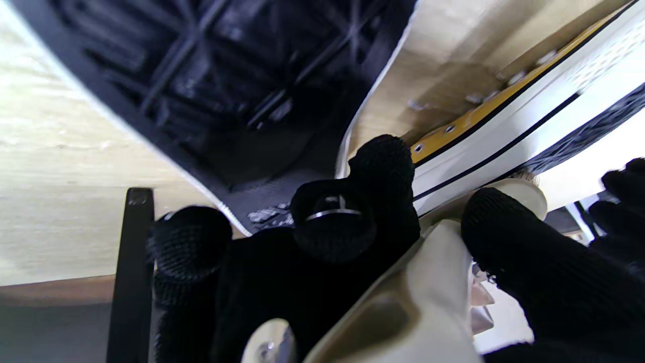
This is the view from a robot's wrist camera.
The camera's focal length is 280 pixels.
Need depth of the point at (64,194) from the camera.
7.0in
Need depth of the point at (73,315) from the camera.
13.3in
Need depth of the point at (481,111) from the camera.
6.6in
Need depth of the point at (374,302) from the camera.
2.4in
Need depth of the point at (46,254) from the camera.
10.1in
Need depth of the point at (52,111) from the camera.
4.8in
